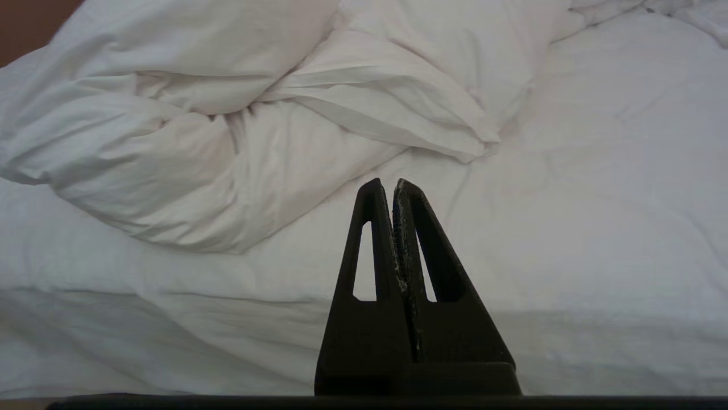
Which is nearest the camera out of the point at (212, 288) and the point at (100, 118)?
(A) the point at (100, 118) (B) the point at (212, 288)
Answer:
(A)
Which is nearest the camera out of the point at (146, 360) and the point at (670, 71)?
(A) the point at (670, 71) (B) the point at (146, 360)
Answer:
(B)
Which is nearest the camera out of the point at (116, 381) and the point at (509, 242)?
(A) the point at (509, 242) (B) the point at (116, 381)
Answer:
(A)
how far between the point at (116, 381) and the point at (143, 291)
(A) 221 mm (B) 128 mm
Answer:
(A)
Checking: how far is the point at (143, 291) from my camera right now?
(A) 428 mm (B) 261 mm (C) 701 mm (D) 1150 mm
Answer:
(A)
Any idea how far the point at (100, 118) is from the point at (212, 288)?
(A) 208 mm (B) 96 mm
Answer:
(A)
